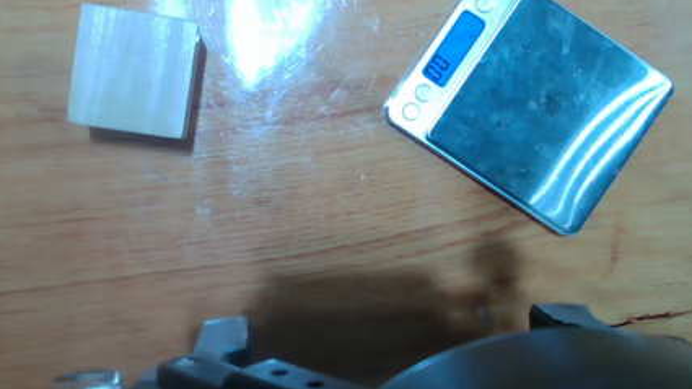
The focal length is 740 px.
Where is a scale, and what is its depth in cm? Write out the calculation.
Position in the image: (526, 98)
Edge pixels: (436, 37), (623, 164)
Apparent size = sqrt((623 - 436)^2 + (164 - 37)^2) = 226 px
True size: about 12.6 cm
Depth = focal length * true size / apparent size = 740 * 12.6 / 226 = 41.3 cm
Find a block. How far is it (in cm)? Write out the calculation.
Position in the image: (139, 51)
Edge pixels: (74, 63), (193, 82)
Apparent size = sqrt((193 - 74)^2 + (82 - 63)^2) = 121 px
True size: about 6.1 cm
Depth = focal length * true size / apparent size = 740 * 6.1 / 121 = 37.3 cm
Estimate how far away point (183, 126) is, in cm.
37.4
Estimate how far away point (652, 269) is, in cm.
42.8
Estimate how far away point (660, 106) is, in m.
0.41
